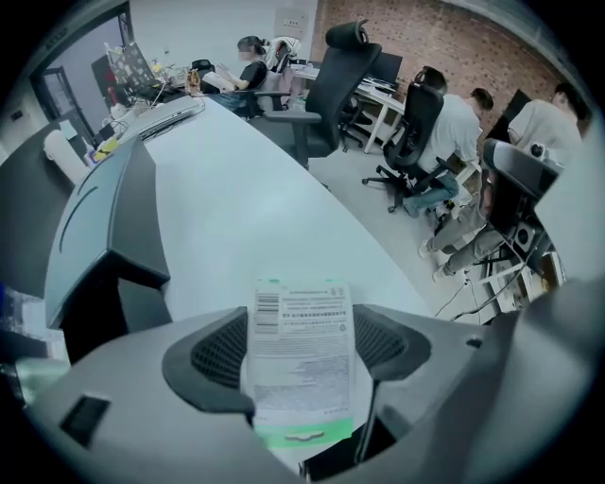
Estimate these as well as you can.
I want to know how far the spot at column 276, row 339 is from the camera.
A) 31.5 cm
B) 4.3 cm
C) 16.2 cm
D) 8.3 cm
D
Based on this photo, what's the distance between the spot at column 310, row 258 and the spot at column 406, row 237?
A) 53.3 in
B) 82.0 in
A
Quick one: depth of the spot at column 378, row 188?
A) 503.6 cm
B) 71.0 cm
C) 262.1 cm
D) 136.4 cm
D
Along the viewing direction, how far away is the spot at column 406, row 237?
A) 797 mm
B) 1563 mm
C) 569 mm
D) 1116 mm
D
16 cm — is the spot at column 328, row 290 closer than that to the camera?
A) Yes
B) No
A
